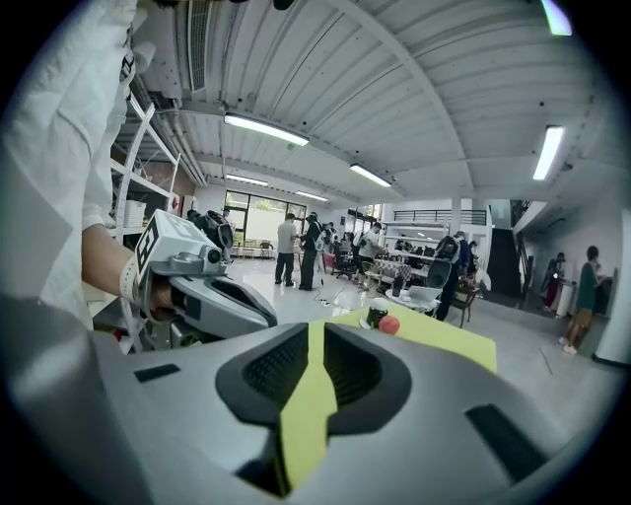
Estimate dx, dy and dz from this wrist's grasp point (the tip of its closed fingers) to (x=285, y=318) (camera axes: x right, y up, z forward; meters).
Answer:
(-0.368, -0.806, 1.678)

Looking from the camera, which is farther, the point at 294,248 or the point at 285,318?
the point at 294,248

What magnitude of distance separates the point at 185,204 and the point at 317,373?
478.3cm

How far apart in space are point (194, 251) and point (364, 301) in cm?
283.0

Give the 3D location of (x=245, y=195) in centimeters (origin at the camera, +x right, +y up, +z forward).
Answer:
(-226.2, 178.7, 440.1)

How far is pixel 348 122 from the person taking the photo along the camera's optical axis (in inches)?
63.34

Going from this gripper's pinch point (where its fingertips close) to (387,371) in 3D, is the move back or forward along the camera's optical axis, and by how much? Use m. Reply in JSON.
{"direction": "back", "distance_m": 0.057}

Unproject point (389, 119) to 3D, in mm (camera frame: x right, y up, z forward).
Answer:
(928, 1621, 1364)

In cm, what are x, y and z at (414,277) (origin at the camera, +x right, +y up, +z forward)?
(242.5, -65.2, 319.2)

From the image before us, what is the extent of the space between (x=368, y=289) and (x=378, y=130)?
3.055m

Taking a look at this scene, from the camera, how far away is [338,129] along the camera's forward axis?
179.4 cm

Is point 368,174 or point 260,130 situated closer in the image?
point 260,130

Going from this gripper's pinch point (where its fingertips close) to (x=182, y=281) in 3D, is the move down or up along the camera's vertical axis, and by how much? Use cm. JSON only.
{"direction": "up", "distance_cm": 2.6}

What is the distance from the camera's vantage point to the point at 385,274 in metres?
3.255

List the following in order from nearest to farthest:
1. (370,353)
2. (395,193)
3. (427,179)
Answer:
(370,353) → (427,179) → (395,193)

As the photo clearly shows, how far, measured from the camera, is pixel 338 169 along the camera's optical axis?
3.007 metres

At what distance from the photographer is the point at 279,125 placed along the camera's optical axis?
4.992ft

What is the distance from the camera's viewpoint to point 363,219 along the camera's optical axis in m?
4.699

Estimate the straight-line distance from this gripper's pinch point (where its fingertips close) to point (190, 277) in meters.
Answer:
0.119

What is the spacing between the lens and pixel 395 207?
4.435 m

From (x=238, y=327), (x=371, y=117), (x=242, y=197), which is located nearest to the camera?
(x=238, y=327)

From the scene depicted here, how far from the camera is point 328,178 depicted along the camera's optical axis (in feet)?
11.736

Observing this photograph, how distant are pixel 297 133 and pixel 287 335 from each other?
2.238 m

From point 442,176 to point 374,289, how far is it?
2839mm

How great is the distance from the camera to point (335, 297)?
8.762 ft

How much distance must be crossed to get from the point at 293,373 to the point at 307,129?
103.69 inches

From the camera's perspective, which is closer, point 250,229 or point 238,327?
point 238,327
